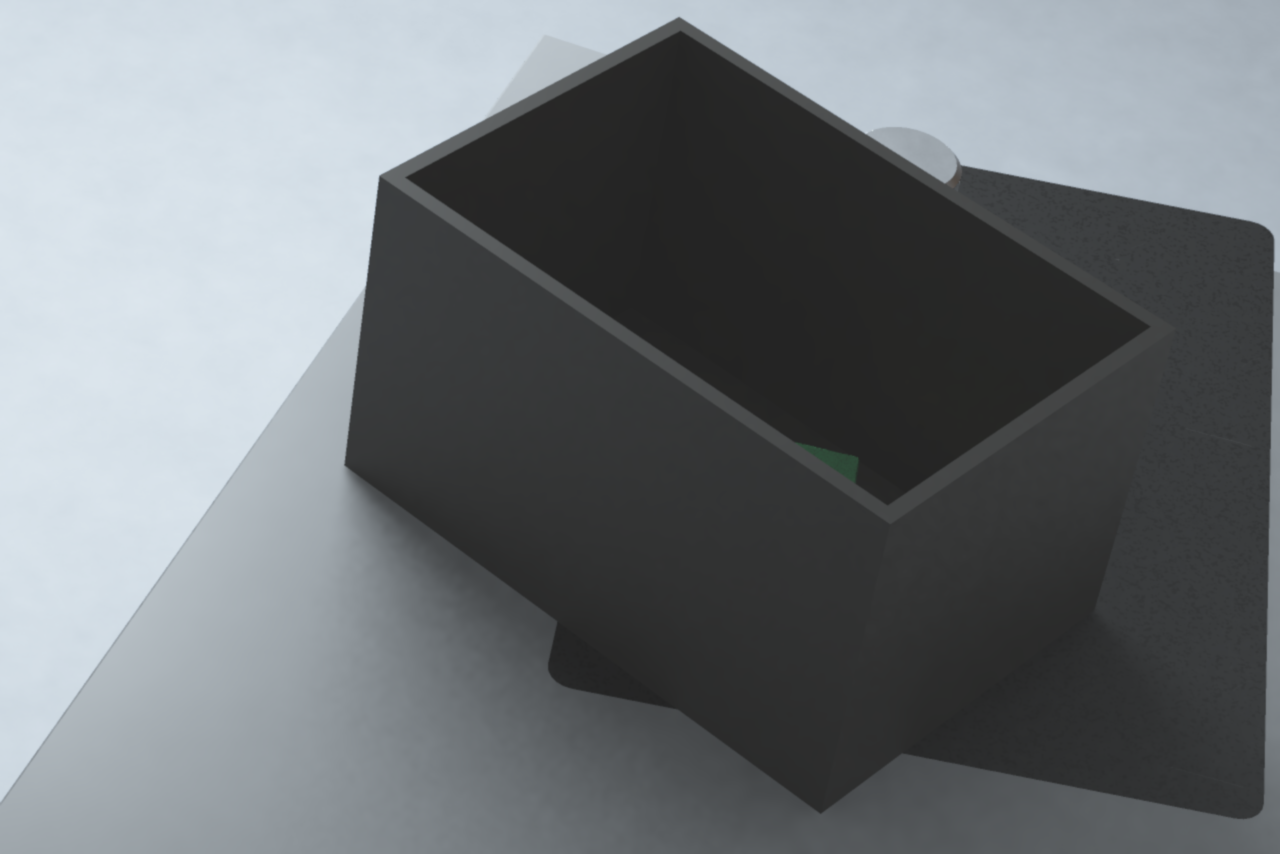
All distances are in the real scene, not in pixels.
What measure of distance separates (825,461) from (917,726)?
18.6 cm

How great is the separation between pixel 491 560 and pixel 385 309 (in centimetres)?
16.2

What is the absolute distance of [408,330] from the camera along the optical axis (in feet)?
7.585

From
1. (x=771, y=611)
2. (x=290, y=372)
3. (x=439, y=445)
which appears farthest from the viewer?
(x=290, y=372)

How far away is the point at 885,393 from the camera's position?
2.434 meters

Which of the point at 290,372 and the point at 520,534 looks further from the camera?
the point at 290,372

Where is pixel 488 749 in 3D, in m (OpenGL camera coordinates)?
(-0.085, -0.181, -2.245)

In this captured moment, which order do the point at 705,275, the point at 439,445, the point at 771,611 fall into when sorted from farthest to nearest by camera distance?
the point at 705,275 > the point at 439,445 > the point at 771,611

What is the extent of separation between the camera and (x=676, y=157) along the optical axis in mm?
2472

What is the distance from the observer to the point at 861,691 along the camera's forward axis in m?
2.193

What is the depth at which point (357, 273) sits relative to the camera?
11.664 feet

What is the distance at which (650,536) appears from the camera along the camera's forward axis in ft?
7.353

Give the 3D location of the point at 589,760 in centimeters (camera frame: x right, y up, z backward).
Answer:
(-2.8, -18.8, -225.0)

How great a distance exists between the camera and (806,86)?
3.872 metres

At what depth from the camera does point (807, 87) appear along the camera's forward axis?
3.871 meters

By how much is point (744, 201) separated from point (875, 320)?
4.44 inches

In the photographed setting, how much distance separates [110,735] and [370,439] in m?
0.270

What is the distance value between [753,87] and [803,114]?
1.54 inches

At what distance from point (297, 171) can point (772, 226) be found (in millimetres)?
1284

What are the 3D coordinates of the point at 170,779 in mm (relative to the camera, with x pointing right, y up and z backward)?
(-258, -194, -2194)

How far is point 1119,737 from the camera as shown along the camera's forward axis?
232.4 centimetres

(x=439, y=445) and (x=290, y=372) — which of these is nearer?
(x=439, y=445)
